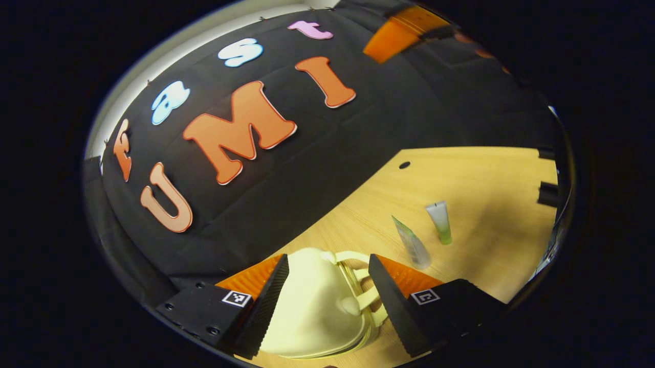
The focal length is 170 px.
Which is closer: point (224,88), point (364,109)?
point (224,88)

How far is point (328,218) from where the picture was taken?
596mm

Of point (244,116) and point (366,132), which sits deeper in the scene?
point (366,132)

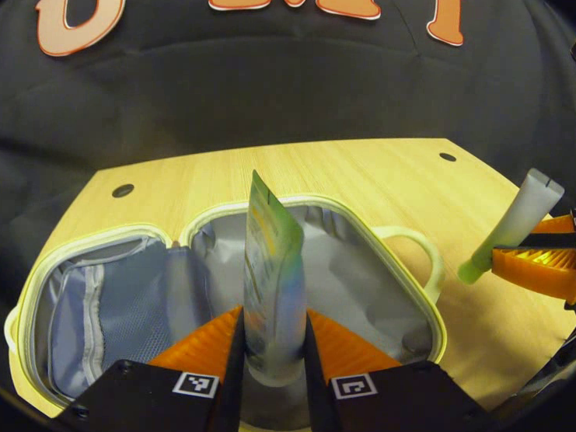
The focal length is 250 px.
Which is closer: point (253,136), point (350,198)?
point (350,198)

How far is point (228,105) from where the picture was taken?
331mm

Of point (362,136) and point (124,91), which sits deeper in the scene?
point (362,136)

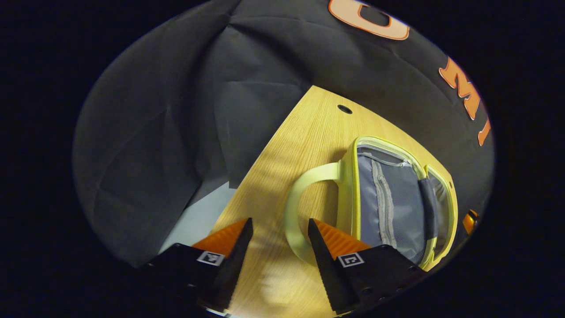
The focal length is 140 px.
Which is closer: point (393,177), point (310,100)?
point (393,177)

How far is point (364,77) from where the picture was taken?
368mm

Of point (258,103) and point (263,255), which sits deeper in the scene?
point (258,103)

